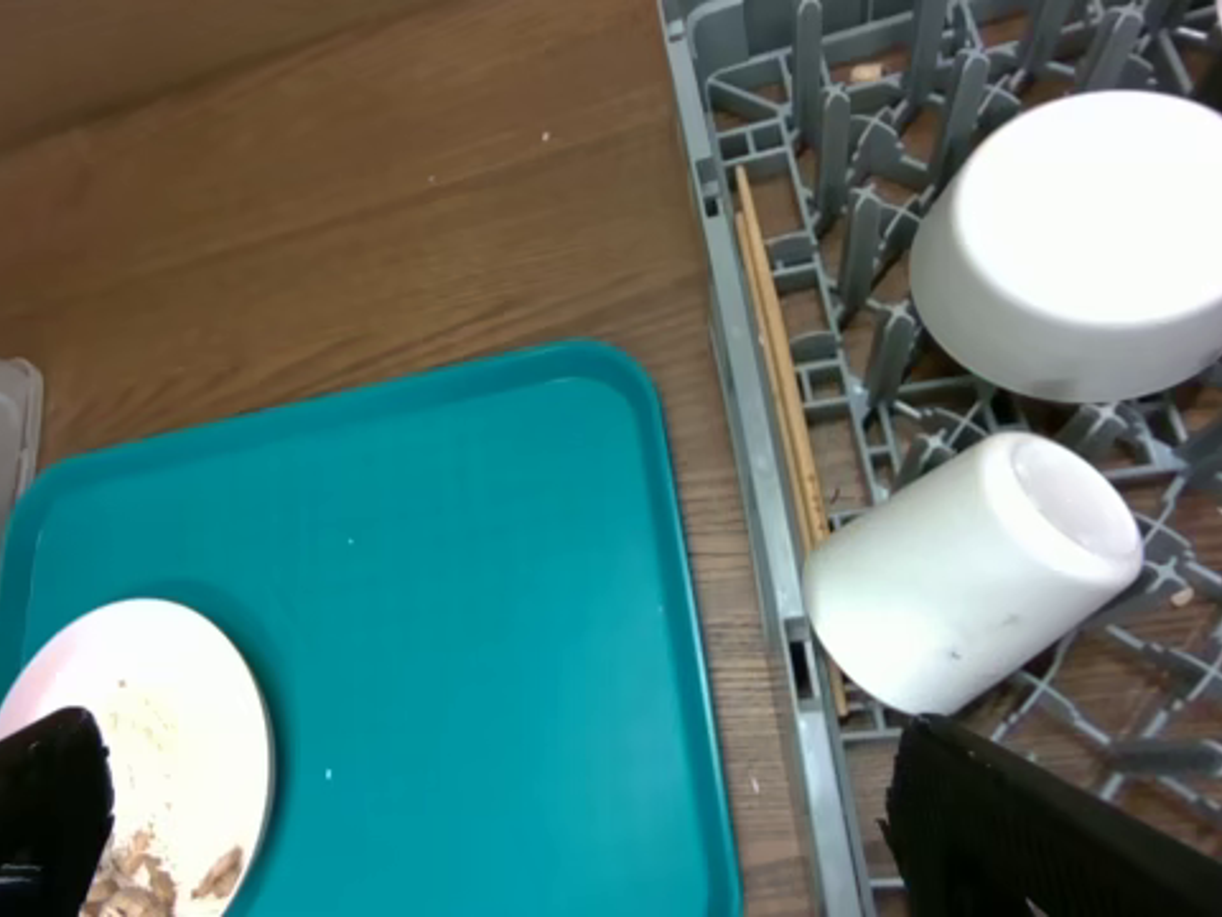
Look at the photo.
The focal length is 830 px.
1. From this photo, how wide is the white cup at (966, 574)? Report lengths in centimeters. Round it. Say it as you would aloud.
Six centimetres
2. What's the camera's distance to the white cup at (966, 574)? Report lengths in centimeters. Round it. Say it as you would aloud.
Twenty-five centimetres
